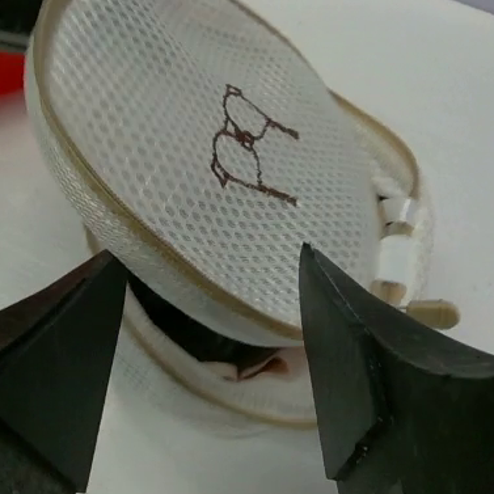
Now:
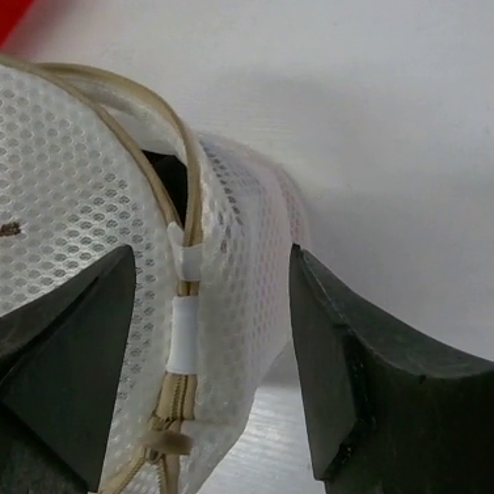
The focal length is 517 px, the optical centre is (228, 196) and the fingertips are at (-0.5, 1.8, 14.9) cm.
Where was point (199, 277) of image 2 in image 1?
[414, 225]
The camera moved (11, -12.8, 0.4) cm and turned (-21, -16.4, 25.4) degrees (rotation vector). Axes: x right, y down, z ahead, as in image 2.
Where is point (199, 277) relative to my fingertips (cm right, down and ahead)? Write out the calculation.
Same point in image 1: (414, 225)
Lens distortion: small
Without the rotation = (414, 225) rotated by (21, 16.4, -25.4) degrees = (573, -124)
Disparity in y = -124 − 277 = -401 px
Pixels from centre = -124 − 196 = -320 px
Depth = (focal length × move down − pixels from centre × move ahead) / disparity = (517 × (-12.8) − (-320) × 0.4) / (-401) = (-6617.6 − (-128)) / (-401) = -6489.6 / (-401) = 16.2 cm
Right of the camera = (x − centre x) × depth / focal length = (199 − 228) × 16.2 / 517 = -0.9 cm
Down from the camera = (y − centre y) × depth / focal length = (277 − 196) × 16.2 / 517 = 2.5 cm
From the fingertips = (right, down, depth) − fingertips = (-0.9, 2.5, 16.2) − (-0.5, 1.8, 14.9) = (-0.4, 0.7, 1.3) cm
If I closed now, would that point be between the fingertips? maybe
